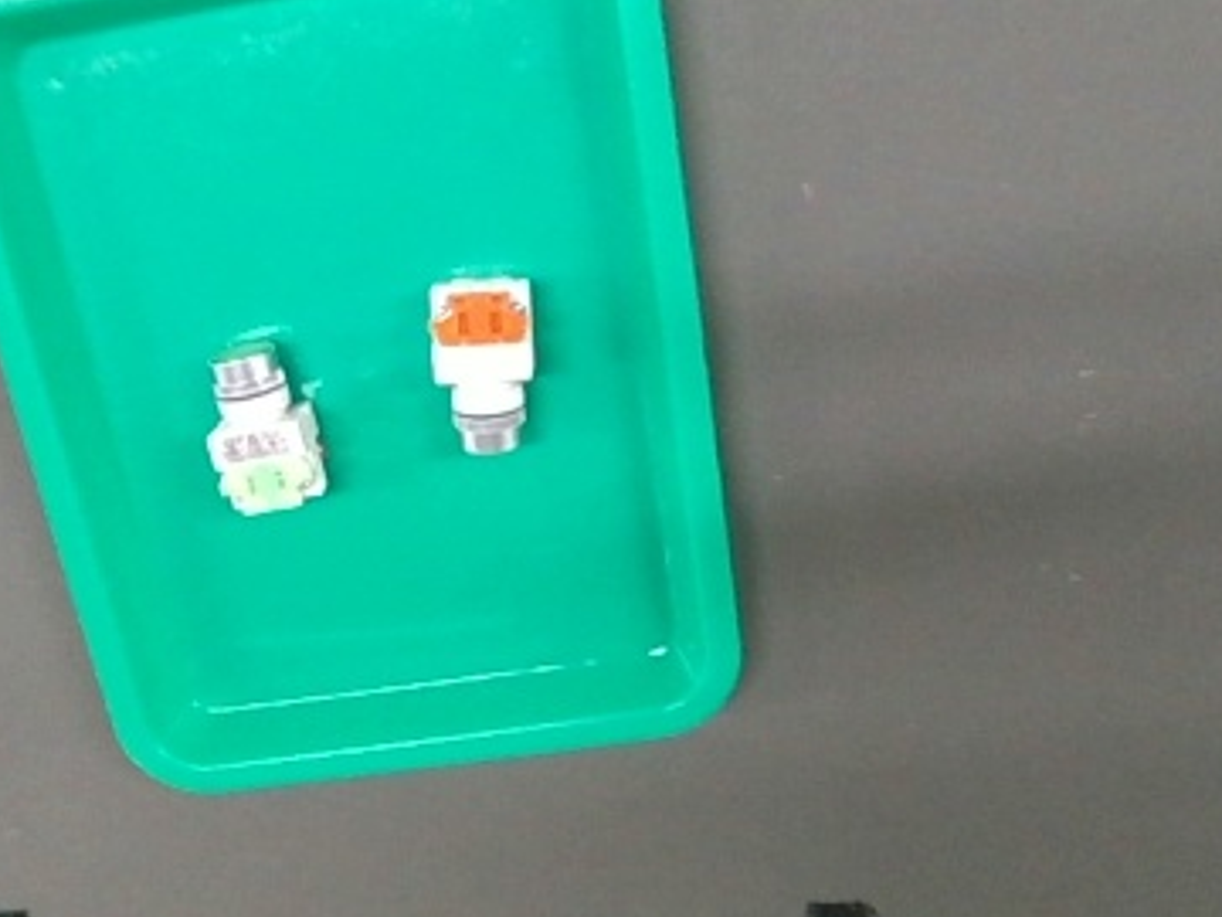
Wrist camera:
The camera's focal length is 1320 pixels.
Question: I'm about to grab the white green-faced block near (266, 443). How wide is it? (in m) Number only.
Answer: 0.043

Question: What's the z-distance of the green tray near (432, 110) from the camera? (in m) Number only.
Answer: 0.489

Question: What's the length of the vector from the white orange-faced block near (480, 348) to the white green-faced block near (266, 443)? (in m) Number only.
Answer: 0.091

Question: how far away is the white green-faced block near (266, 443) from the camera in this shot
(in m) Number only.
Answer: 0.505

Question: what depth is the white orange-faced block near (480, 348) at
(in m) Number only.
Answer: 0.488

